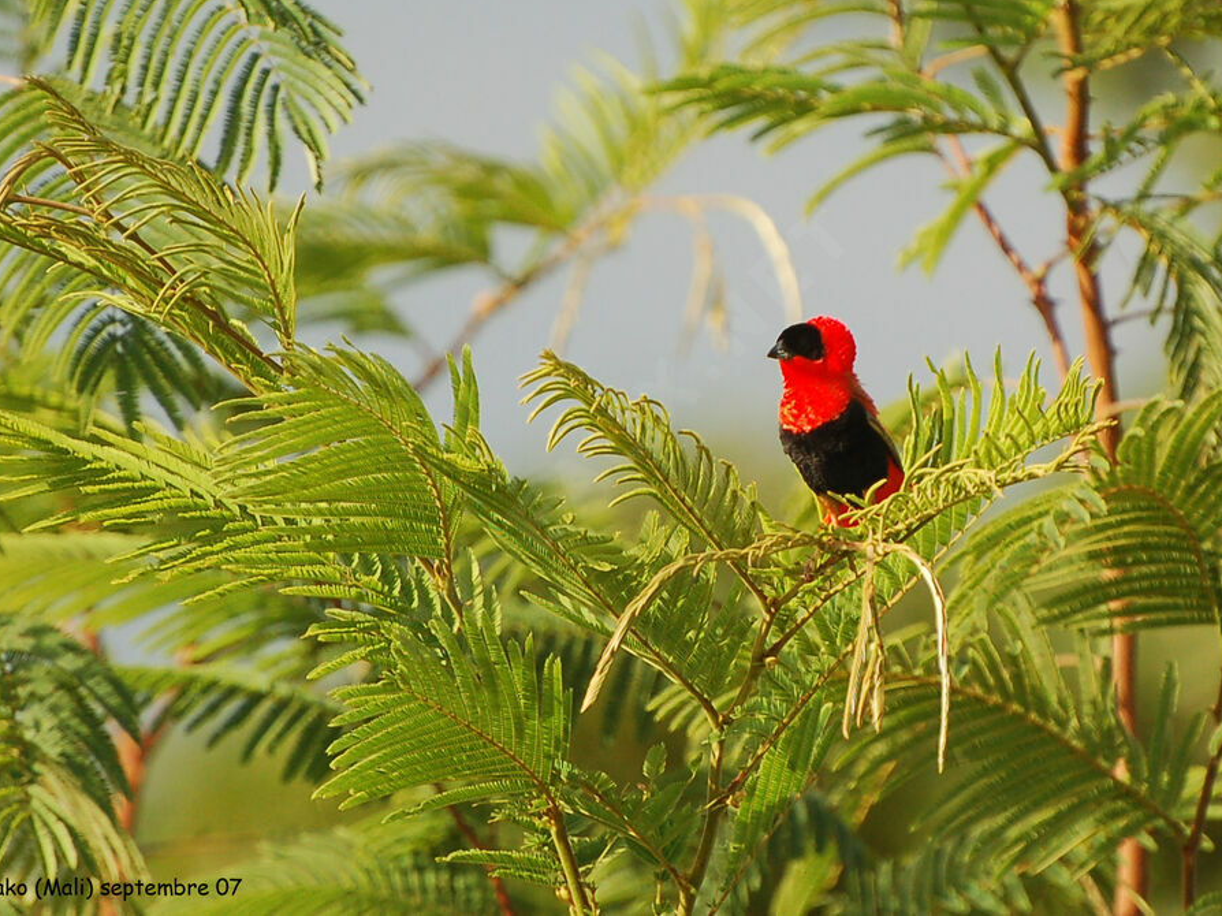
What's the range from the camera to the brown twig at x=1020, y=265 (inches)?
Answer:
46.3 inches
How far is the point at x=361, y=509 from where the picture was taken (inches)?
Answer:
31.8 inches
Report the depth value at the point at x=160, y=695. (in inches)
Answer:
46.3 inches
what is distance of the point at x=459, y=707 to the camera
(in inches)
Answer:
30.6 inches
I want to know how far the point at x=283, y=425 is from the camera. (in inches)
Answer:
30.4 inches
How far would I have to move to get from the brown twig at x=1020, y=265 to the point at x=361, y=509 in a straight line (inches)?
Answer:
19.3 inches
